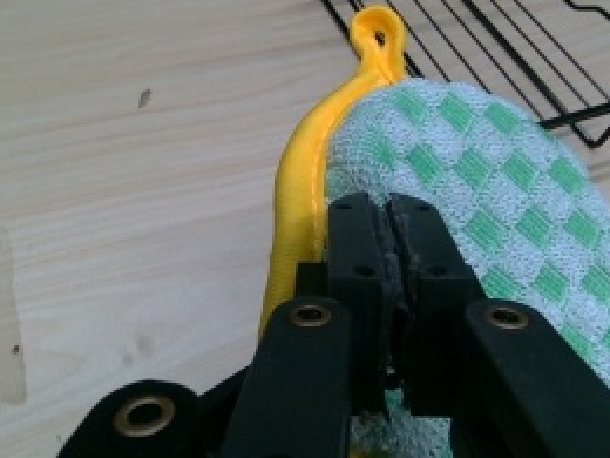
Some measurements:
Operator: Taking depth into account, what's the distance between the spot at (123, 182) and the spot at (123, 322)? Give it in cm. Just the number.
Robot: 7.8
Operator: depth from camera for the spot at (604, 179)
Give it in cm. Just the number.
Robot: 29.3
Operator: Measure the spot at (604, 179) to the spot at (322, 205), straight line. Give it in cm. Just the number.
Robot: 24.5
Operator: Tell me which of the spot at (322, 205) and the spot at (543, 329) is more distant from the lens.
Robot: spot at (322, 205)
Operator: What's the depth to the spot at (45, 416)? Give it in cm. Just the number.
Robot: 21.0
